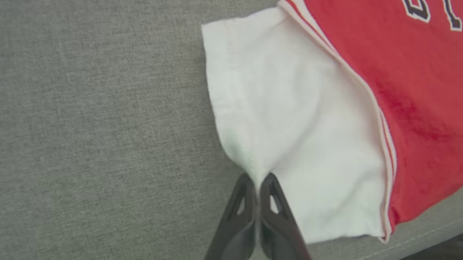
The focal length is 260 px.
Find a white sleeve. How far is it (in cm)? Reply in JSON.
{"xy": [297, 124], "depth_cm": 14.3}
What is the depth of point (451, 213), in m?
0.18
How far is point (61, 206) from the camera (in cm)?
11.7
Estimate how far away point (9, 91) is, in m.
0.12
